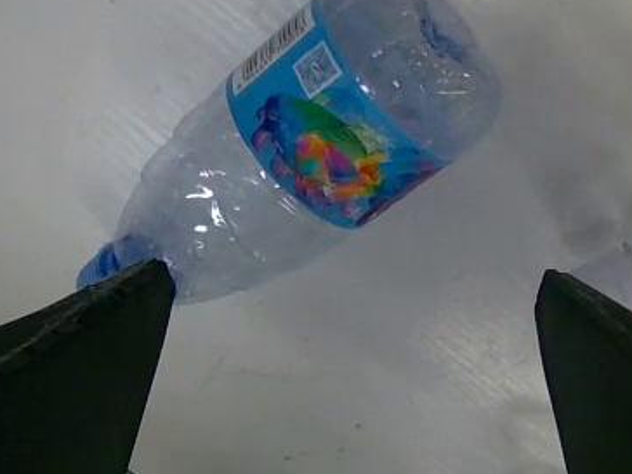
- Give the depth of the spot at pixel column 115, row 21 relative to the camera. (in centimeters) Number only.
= 24.2
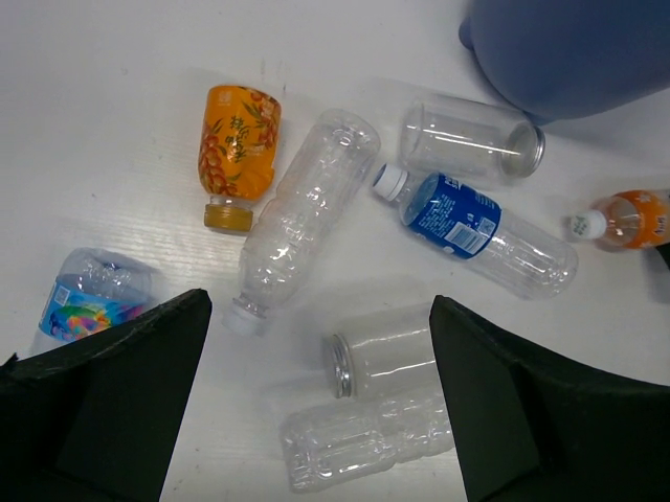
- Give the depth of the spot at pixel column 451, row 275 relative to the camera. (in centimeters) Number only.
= 42.1
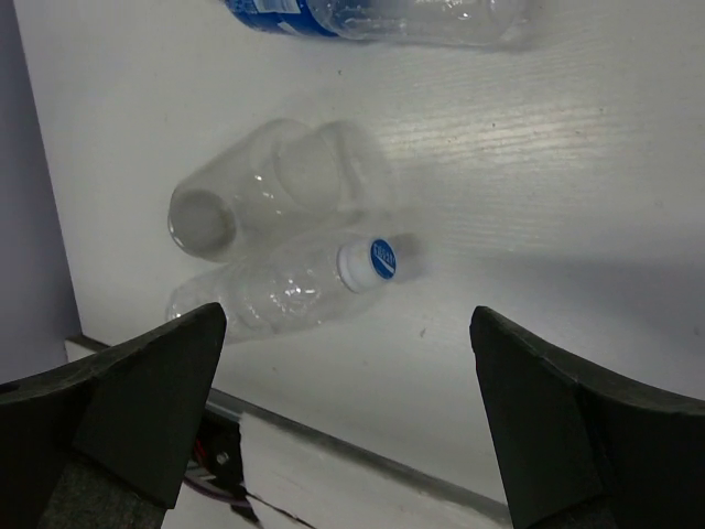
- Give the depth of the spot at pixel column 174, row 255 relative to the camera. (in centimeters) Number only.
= 43.6
